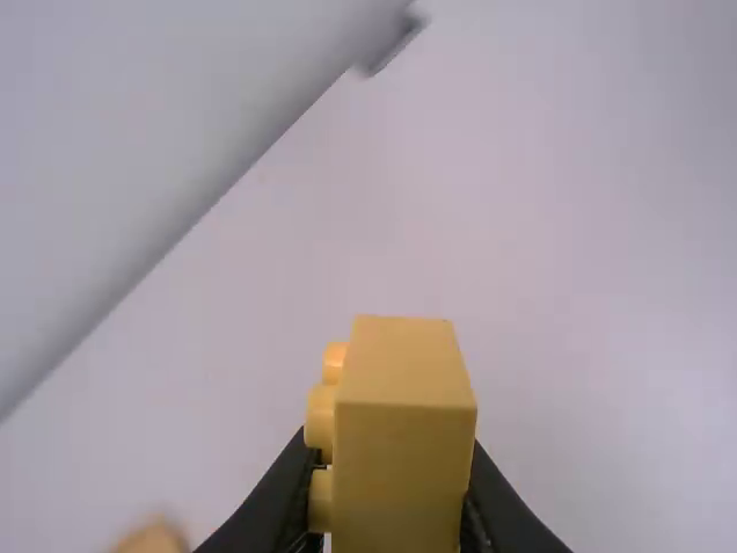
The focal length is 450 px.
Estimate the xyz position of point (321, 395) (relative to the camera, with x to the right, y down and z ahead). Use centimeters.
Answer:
(-0.7, 1.9, 7.0)

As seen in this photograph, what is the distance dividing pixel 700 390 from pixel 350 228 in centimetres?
22.8

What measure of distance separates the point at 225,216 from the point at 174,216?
5.6 centimetres

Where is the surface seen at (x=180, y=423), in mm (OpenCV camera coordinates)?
(-143, 112, 345)

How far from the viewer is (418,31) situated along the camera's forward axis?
1.205ft

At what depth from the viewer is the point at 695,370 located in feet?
0.687

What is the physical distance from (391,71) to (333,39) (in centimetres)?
6.5

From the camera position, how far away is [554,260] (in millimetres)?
257

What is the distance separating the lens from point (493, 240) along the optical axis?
278 millimetres

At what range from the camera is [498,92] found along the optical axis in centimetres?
31.2

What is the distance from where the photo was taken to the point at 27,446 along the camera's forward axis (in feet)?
1.379

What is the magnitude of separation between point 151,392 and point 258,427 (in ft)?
0.387

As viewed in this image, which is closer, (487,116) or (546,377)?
(546,377)

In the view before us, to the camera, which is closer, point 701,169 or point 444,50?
point 701,169

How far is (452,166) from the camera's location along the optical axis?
30.9 centimetres

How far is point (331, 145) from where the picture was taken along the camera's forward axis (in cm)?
36.9

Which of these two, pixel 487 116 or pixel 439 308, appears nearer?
pixel 439 308
